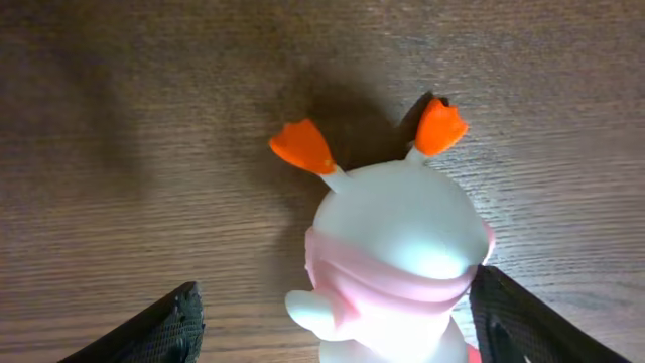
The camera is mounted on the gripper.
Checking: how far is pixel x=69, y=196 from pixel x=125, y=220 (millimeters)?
Approximately 20 mm.
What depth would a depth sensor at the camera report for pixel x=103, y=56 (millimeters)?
Approximately 99 mm.
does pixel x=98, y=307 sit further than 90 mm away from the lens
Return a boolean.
True
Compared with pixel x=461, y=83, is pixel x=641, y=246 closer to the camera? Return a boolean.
False
